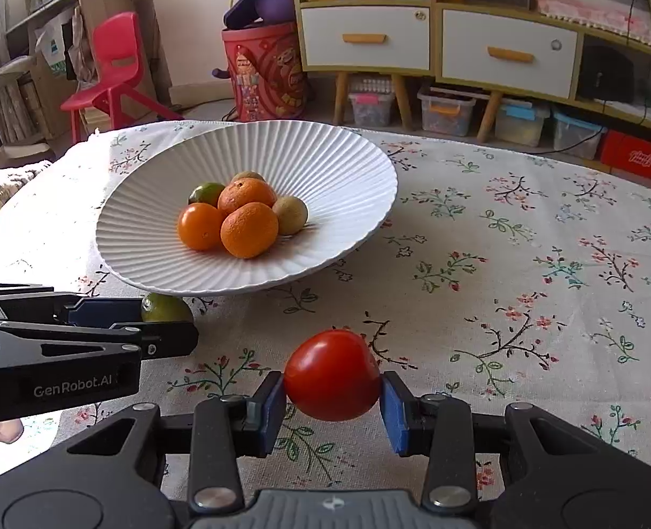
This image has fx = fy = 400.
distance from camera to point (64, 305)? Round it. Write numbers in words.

eighteen centimetres

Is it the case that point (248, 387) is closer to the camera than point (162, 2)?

yes

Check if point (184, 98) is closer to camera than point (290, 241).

no

